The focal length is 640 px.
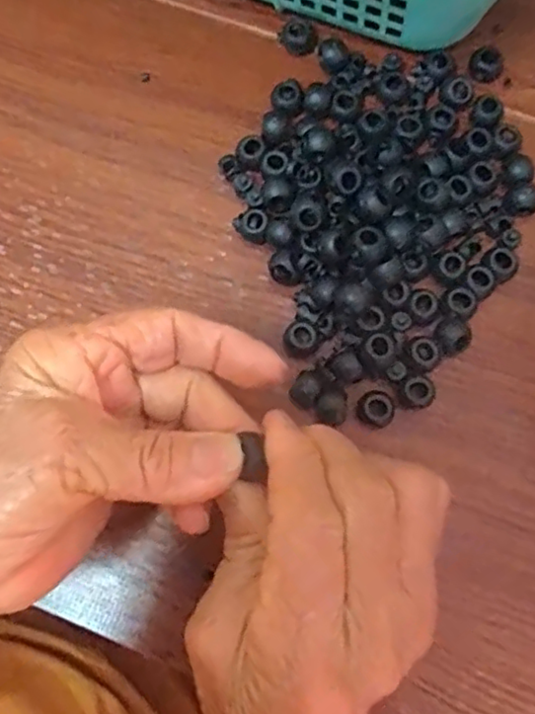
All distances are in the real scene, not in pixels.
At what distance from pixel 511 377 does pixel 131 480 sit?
17.4 centimetres

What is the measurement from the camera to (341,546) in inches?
7.13

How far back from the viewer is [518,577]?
266 millimetres

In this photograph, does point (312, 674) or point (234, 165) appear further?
point (234, 165)

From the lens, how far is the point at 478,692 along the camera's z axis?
25.8 cm

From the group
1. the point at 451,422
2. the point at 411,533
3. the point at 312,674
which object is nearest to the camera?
the point at 312,674

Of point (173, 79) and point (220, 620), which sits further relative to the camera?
point (173, 79)

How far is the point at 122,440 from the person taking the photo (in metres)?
0.194

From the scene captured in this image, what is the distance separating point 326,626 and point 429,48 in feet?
0.849

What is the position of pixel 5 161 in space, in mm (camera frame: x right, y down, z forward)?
(-126, -94, 307)

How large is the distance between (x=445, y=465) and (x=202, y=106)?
203 millimetres

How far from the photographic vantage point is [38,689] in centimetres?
26.8

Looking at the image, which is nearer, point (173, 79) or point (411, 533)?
point (411, 533)

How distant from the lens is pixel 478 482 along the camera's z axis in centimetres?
27.4

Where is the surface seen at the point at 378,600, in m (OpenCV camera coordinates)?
(0.031, 0.069, 0.183)

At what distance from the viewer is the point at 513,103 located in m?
0.306

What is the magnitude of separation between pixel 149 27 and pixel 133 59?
1.9cm

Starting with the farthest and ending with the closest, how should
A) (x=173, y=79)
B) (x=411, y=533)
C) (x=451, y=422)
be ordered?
(x=173, y=79), (x=451, y=422), (x=411, y=533)

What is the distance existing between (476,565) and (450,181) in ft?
0.542

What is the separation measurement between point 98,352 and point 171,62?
0.597ft

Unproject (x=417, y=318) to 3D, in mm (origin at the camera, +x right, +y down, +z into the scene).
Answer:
(66, -17, 281)

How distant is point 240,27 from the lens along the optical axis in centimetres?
31.6

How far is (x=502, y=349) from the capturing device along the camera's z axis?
0.284 m
